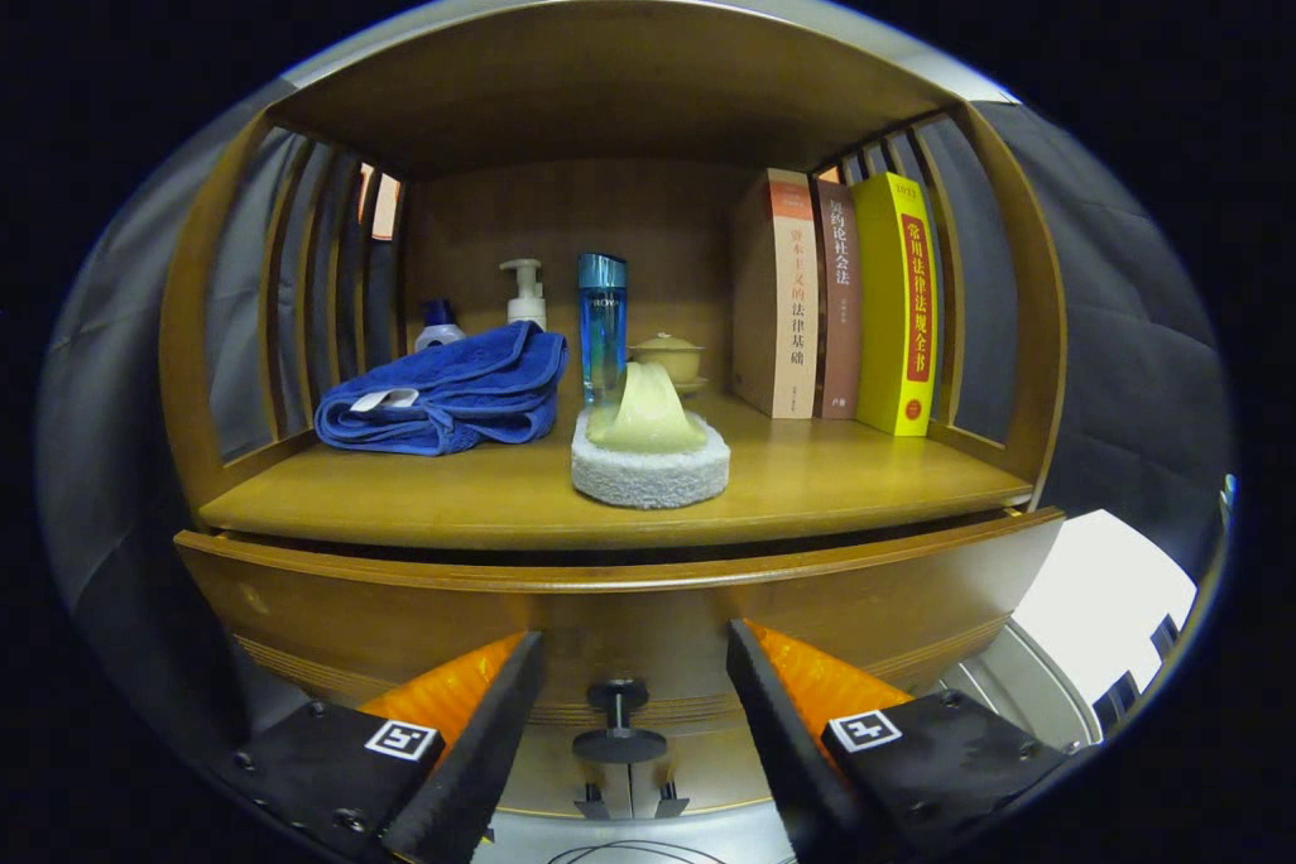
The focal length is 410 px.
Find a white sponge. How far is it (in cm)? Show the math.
Location: (641, 481)
Edge pixels: (571, 456), (727, 464)
Size in pixels = √((727 - 571)² + (464 - 456)²) = 156 px
Real size ≈ 7.4 cm
Distance = focal length × real size / size in pixels = 410 × 7.4 / 156 = 19.4 cm
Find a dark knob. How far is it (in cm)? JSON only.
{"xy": [629, 690], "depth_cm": 13.7}
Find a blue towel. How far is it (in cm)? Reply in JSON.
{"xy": [483, 380], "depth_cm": 28.1}
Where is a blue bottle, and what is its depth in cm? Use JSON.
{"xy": [600, 269], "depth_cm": 40.3}
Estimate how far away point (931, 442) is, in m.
0.286
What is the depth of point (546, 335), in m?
0.365
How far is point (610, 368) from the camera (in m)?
0.464
